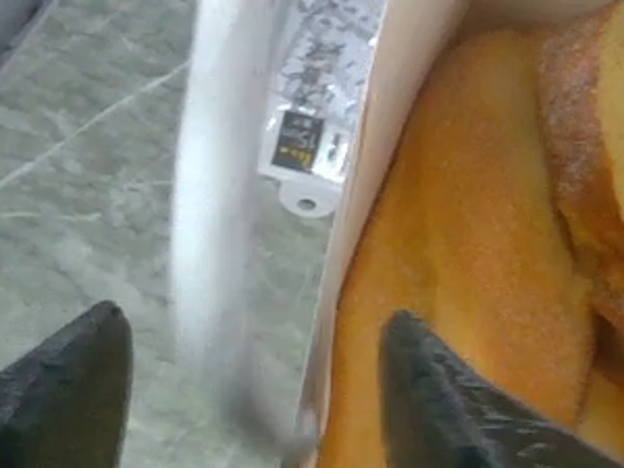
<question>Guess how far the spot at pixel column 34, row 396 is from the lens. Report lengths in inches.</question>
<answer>3.8 inches</answer>
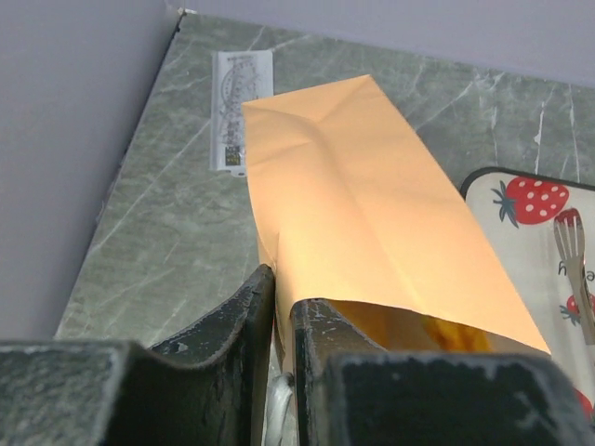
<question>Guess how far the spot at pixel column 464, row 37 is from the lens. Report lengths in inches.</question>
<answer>19.9 inches</answer>
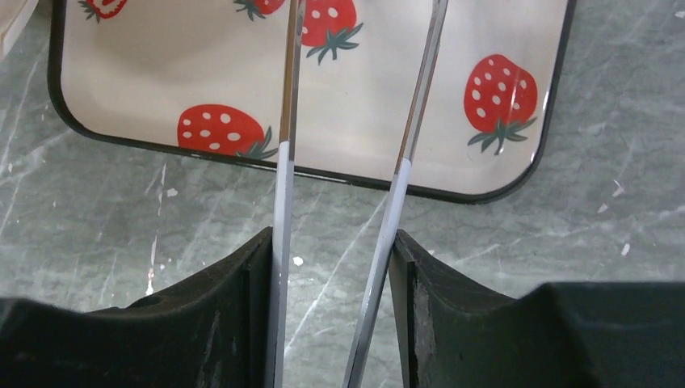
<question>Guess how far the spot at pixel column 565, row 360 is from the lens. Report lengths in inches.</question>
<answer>1.2 inches</answer>
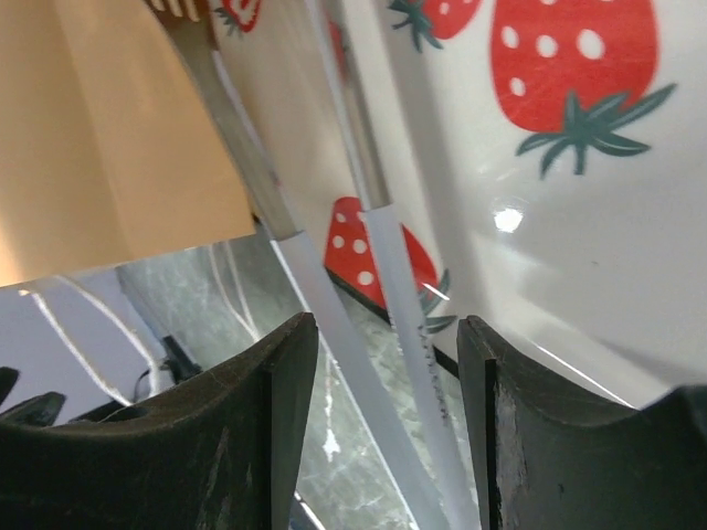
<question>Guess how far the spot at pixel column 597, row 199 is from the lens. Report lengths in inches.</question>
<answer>4.8 inches</answer>
